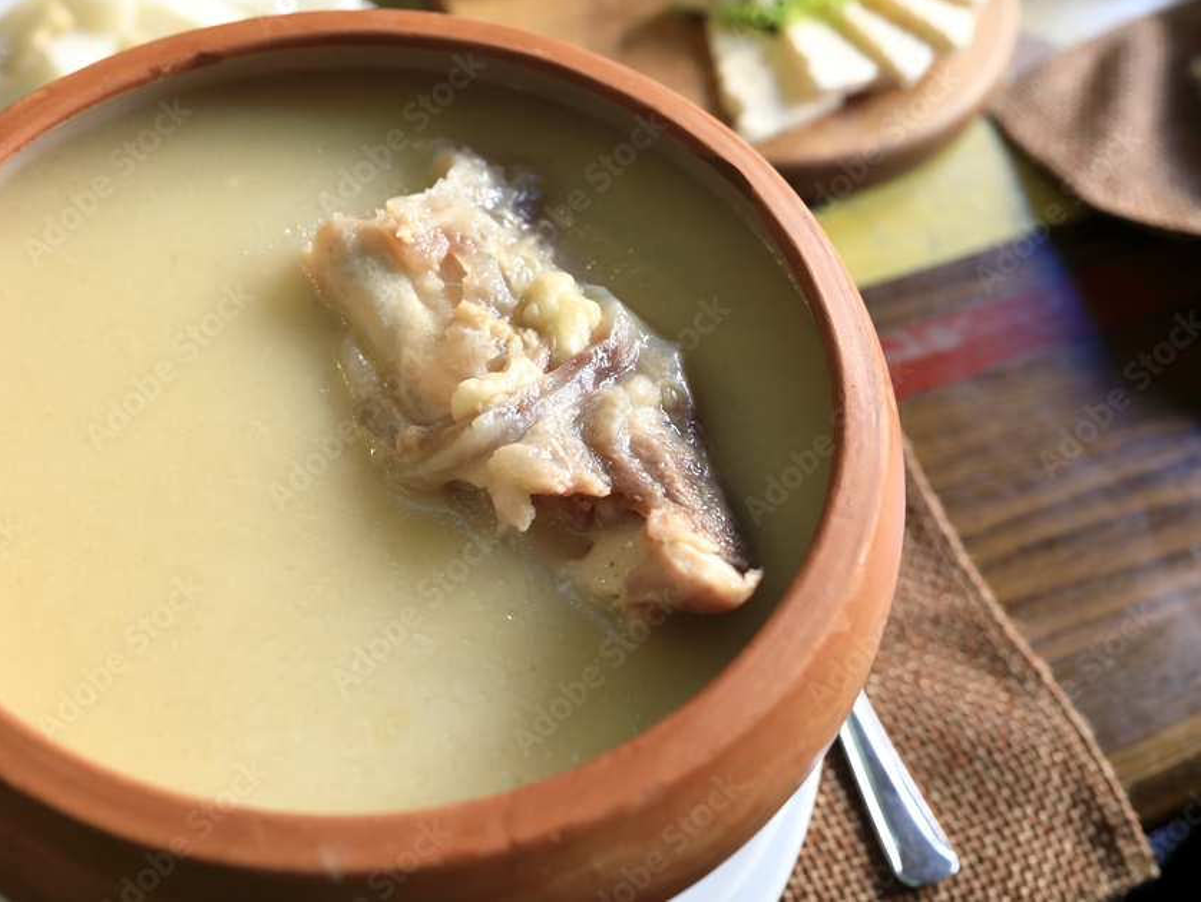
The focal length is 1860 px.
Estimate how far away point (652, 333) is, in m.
0.35
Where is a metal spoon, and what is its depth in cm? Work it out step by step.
Pixel: (895, 802)
Edge pixels: (853, 704), (933, 881)
Size in pixels = sqrt((933 - 853)^2 + (881 - 704)^2) = 194 px
Physical size ≈ 4.0 cm
Distance = focal length * physical size / size in pixels = 1860 * 4.0 / 194 = 38.4 cm
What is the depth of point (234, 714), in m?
0.31
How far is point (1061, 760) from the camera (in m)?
0.39
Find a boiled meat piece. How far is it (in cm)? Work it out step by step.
Pixel: (529, 387)
Edge pixels: (366, 220), (735, 603)
Size in pixels = sqrt((735 - 366)^2 + (603 - 220)^2) = 532 px
Physical size ≈ 9.7 cm
Distance = focal length * physical size / size in pixels = 1860 * 9.7 / 532 = 33.9 cm
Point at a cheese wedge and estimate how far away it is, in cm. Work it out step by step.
Pixel: (763, 85)
Edge pixels: (708, 33), (806, 124)
Size in pixels = sqrt((806 - 708)^2 + (124 - 33)^2) = 134 px
Physical size ≈ 3.7 cm
Distance = focal length * physical size / size in pixels = 1860 * 3.7 / 134 = 51.4 cm
